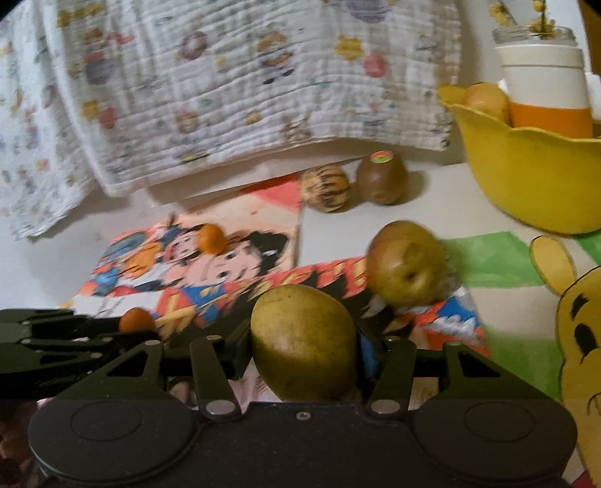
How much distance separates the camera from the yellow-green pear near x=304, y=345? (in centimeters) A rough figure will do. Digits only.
10

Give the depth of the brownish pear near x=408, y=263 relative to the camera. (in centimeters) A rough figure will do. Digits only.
14

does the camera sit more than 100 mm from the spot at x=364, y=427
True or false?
false

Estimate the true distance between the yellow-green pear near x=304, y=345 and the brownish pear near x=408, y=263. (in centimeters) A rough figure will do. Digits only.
7

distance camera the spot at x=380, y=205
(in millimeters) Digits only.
275

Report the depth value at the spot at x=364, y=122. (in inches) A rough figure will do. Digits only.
10

